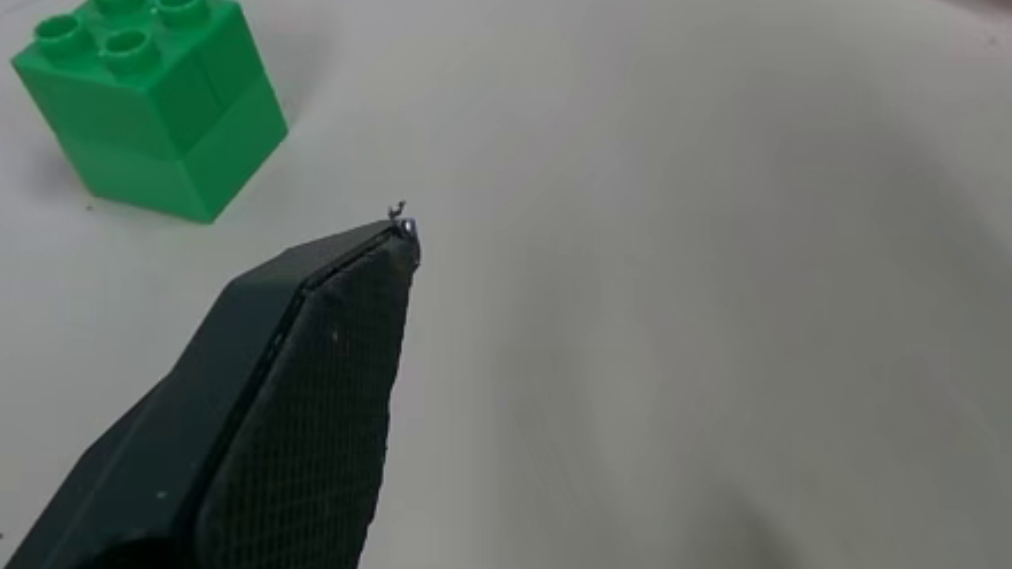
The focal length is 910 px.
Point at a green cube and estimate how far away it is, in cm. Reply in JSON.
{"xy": [152, 97], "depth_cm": 18.7}
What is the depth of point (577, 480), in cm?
16.5
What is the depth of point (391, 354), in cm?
9.2
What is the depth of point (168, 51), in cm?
19.3
